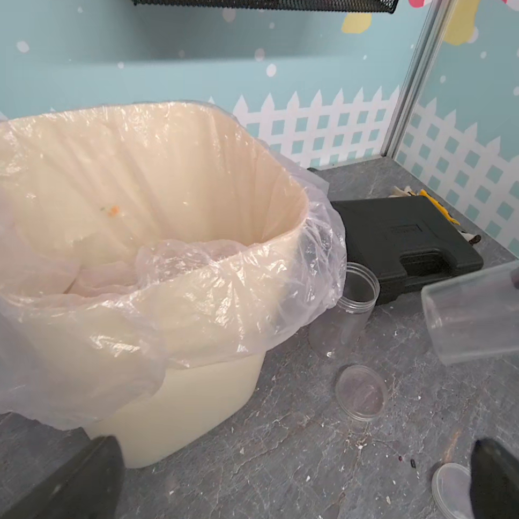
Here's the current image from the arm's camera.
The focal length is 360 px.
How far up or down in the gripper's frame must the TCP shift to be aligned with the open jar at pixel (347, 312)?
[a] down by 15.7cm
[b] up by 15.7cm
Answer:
a
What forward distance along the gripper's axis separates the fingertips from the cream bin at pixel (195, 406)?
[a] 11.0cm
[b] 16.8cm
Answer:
b
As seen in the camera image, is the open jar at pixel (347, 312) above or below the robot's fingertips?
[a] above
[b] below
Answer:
a
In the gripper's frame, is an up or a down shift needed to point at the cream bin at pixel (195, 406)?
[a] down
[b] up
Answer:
a
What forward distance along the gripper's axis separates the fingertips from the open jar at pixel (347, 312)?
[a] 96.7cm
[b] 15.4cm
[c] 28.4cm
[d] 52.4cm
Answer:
c
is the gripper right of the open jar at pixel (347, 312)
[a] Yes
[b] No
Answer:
b
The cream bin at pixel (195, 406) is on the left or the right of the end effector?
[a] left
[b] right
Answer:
a
